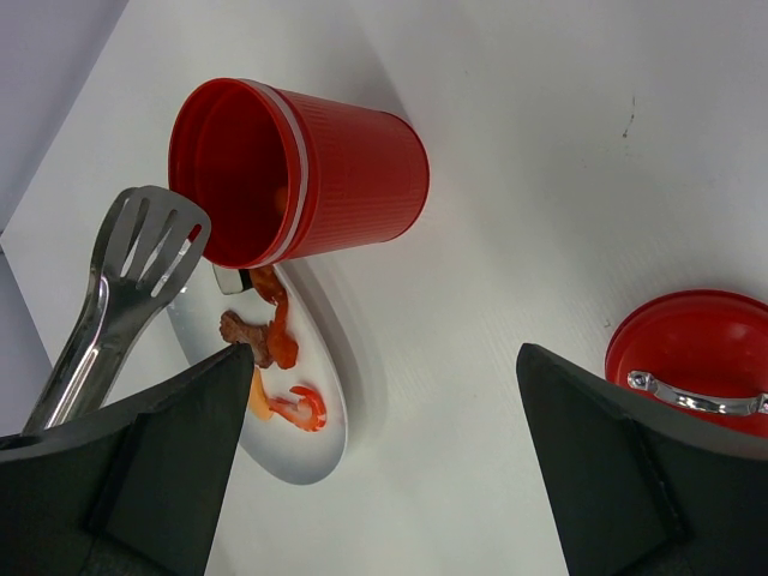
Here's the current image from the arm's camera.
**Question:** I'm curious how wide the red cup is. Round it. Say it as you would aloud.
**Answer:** Nine centimetres

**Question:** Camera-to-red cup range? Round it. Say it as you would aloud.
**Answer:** Thirty-five centimetres

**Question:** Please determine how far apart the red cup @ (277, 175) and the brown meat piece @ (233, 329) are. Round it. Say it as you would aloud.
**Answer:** Twenty-one centimetres

